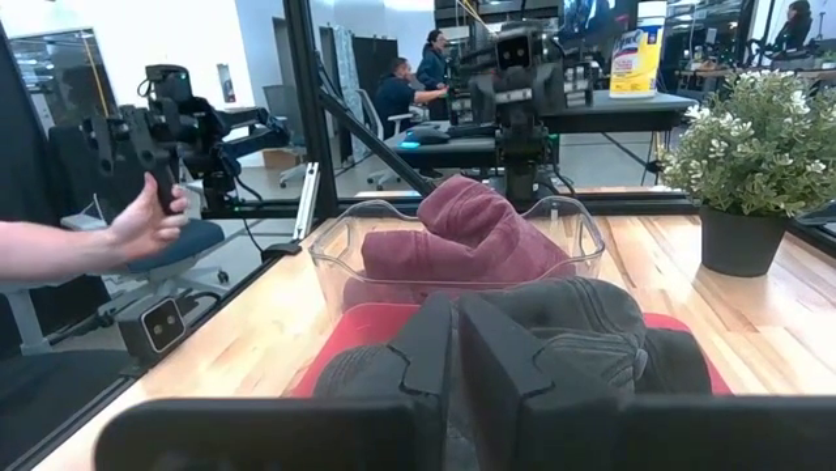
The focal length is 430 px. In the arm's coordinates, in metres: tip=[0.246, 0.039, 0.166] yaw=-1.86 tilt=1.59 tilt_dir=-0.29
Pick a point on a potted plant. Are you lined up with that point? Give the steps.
Potted plant: pixel (750, 164)
Going straight down, the gripper lands: below the image
Offset right in the image ≈ 0.312 m
Offset up in the image ≈ 0.311 m
Image right, in the arm's axes = (cos(yaw), sin(yaw)) = (cos(-1.86), sin(-1.86)) = (-0.285, -0.958)
Image up, in the arm's axes = (-sin(yaw), cos(yaw)) = (0.958, -0.285)
Move = offset right × image right + offset up × image up = 0.312 × (-0.285, -0.958) + 0.311 × (0.958, -0.285) = (0.209, -0.388) m
Goal = tip + move = (0.246, 0.039) + (0.209, -0.388) = (0.455, -0.349) m
Distance to move = √(0.209² + (-0.388)²) = 0.441 m
Lined up (within 0.02 m)? 0.441 ≥ 0.02, so no
